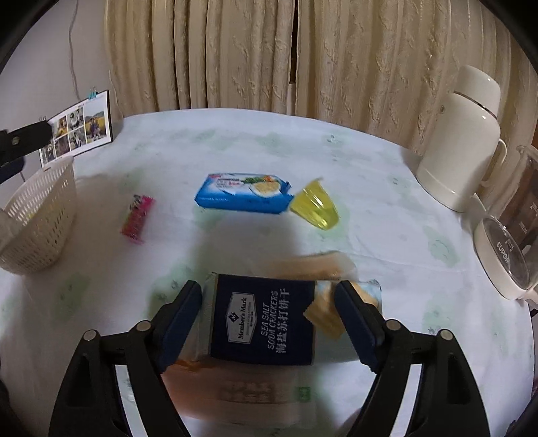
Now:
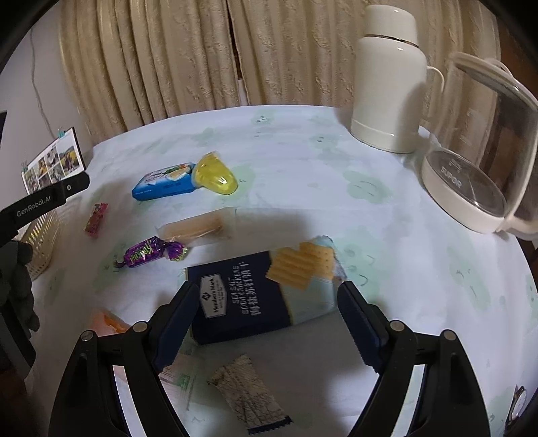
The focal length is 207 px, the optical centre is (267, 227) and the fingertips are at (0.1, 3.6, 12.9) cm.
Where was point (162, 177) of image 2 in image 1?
[244, 187]
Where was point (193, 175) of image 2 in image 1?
[293, 200]
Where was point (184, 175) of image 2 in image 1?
[277, 193]
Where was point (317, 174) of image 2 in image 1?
[403, 225]
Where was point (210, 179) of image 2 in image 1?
[311, 207]
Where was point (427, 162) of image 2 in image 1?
[483, 231]
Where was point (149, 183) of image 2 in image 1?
[225, 190]
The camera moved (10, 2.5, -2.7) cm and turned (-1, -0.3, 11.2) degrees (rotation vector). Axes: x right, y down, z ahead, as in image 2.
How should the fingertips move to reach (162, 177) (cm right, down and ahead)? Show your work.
Same point in image 1: (244, 187)
Lens distortion: too large to triangulate
Depth by eye ≈ 22.8 cm
Right of the camera ≈ -13.1 cm
Down from the camera ≈ -6.3 cm
From the fingertips = (right, down, depth) - fingertips = (-13.1, -6.3, 22.8) - (0.1, 3.6, 12.9) = (-13.2, -9.9, 9.9) cm
Between the fingers? no
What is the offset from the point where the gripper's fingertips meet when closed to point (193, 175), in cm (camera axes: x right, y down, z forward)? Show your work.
Same point in image 1: (293, 200)
Lens distortion: small
With the camera's turn undone = (293, 200) rotated by (1, 0.3, -11.2) degrees = (288, 192)
Shift in x = 288 - 193 = 95 px
Pixels from centre = 288 - 267 = 21 px
Depth = (focal length · move right - pixels from centre · move ahead) / shift = (207 · 10 - 21 · (-2.7)) / 95 = (2070 - (-56.7)) / 95 = 2126.7 / 95 = 22.4 cm
Right of the camera ≈ -8.6 cm
Down from the camera ≈ -6.0 cm
From the fingertips = (right, down, depth) - fingertips = (-8.6, -6.0, 22.4) - (0.1, 3.6, 12.9) = (-8.7, -9.6, 9.5) cm
Between the fingers? no
